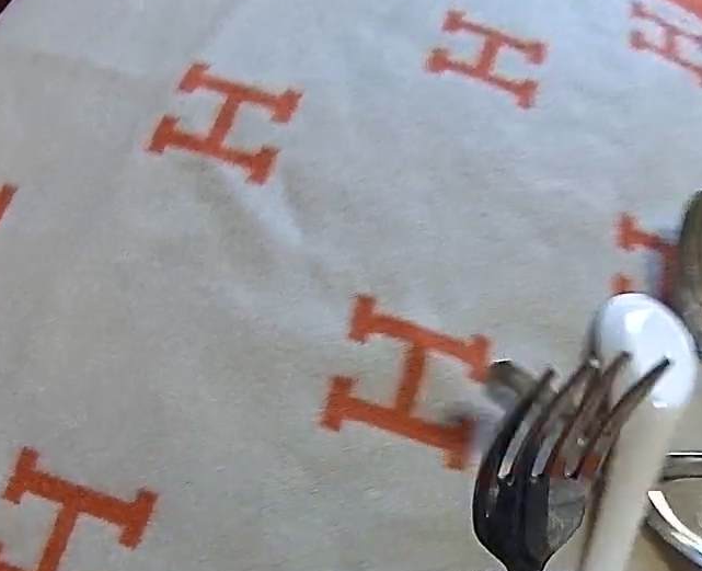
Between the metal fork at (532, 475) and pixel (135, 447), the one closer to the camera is the metal fork at (532, 475).
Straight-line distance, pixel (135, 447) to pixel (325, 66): six inches.
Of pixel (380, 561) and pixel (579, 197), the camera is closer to pixel (380, 561).
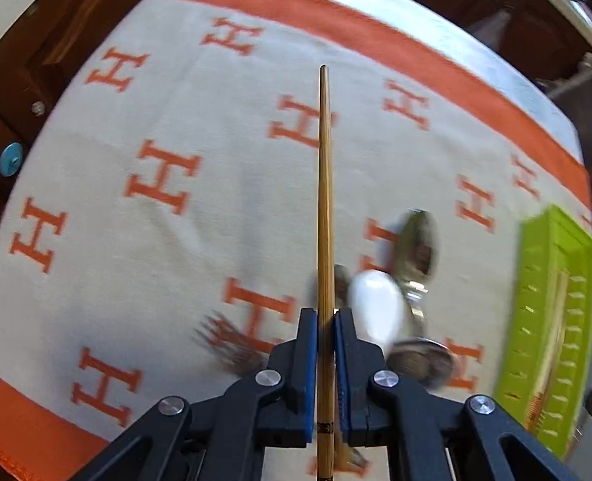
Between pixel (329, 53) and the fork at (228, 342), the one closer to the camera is the fork at (228, 342).
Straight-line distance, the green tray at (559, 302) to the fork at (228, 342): fourteen inches.
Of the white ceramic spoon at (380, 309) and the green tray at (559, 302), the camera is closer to the white ceramic spoon.
